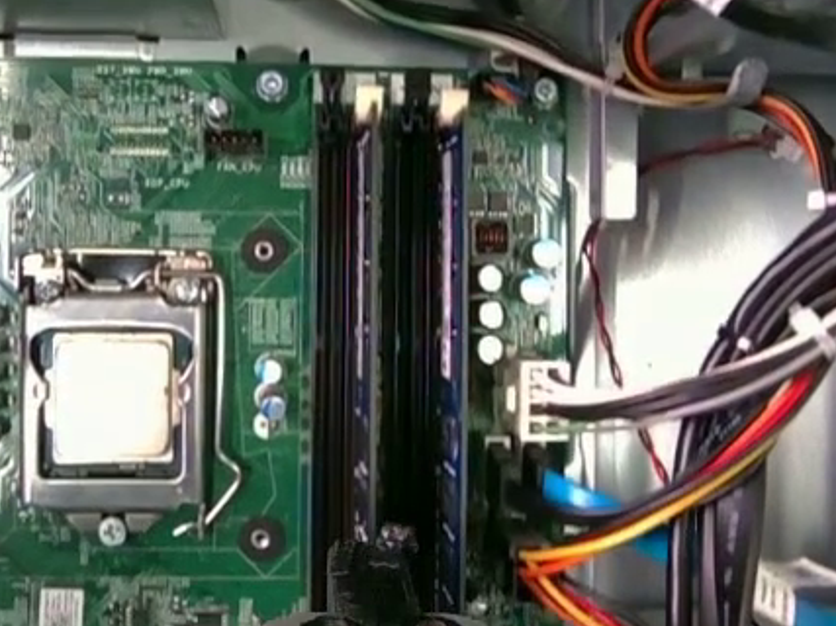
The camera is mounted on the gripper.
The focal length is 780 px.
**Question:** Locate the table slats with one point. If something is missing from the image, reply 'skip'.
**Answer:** skip

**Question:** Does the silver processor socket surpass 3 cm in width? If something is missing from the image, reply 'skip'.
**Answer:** Yes.

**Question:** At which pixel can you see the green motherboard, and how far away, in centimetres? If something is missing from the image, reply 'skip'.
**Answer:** 147,163, 20.3 cm

